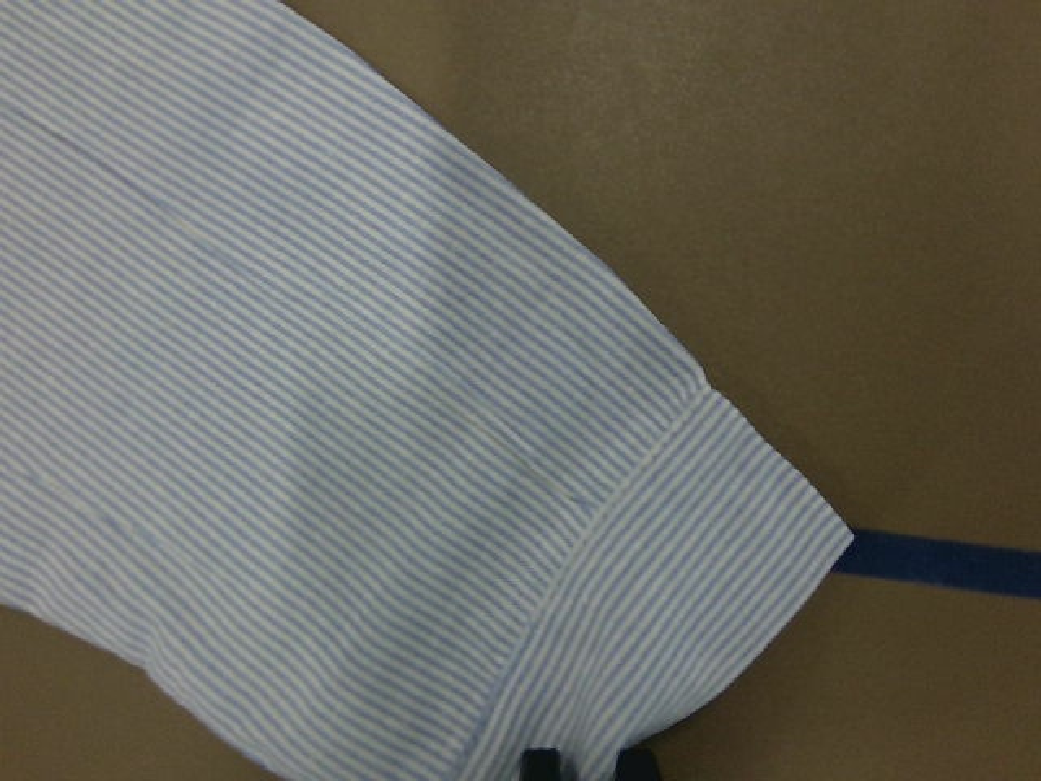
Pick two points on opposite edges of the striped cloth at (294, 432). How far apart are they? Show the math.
Actual size ≈ 13.5 cm
Opposite edges: (113, 652), (504, 181)
Apparent size = √((504 − 113)² + (652 − 181)²) = 612 px
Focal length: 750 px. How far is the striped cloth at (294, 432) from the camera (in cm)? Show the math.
Distance = focal length × actual size / apparent size = 750 × 13.5 / 612 = 16.5 cm
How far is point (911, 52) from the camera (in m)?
0.158
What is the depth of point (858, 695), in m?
0.161
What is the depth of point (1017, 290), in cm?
15.7
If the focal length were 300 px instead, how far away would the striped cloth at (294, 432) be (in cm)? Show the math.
Distance = focal length × actual size / apparent size = 300 × 13.5 / 612 = 6.6 cm
